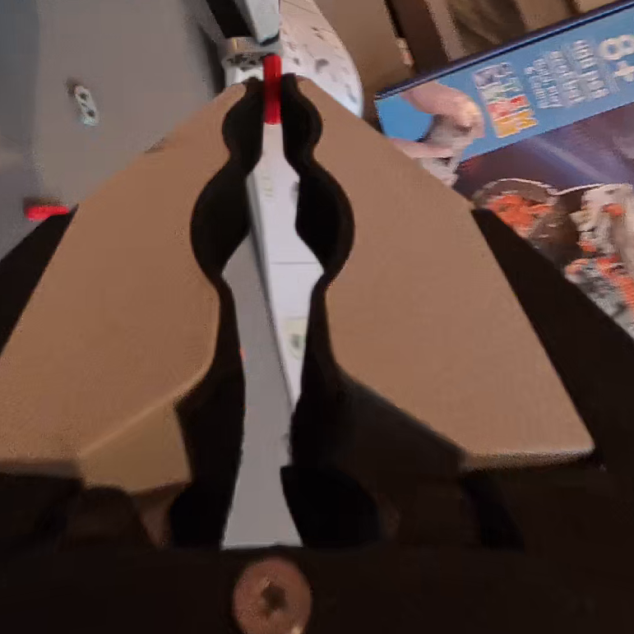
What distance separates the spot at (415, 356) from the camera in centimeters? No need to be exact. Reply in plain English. In this image, the depth of the spot at (415, 356) is roughly 8 centimeters.
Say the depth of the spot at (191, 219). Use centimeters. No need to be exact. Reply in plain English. The depth of the spot at (191, 219) is 9 centimeters.
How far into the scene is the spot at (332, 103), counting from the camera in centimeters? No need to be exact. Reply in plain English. Seen from the camera, the spot at (332, 103) lies at a depth of 12 centimeters.
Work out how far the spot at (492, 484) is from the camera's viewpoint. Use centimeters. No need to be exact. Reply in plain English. In this image, the depth of the spot at (492, 484) is roughly 7 centimeters.
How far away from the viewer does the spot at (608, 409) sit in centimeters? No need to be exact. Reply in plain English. The camera is separated from the spot at (608, 409) by 7 centimeters.
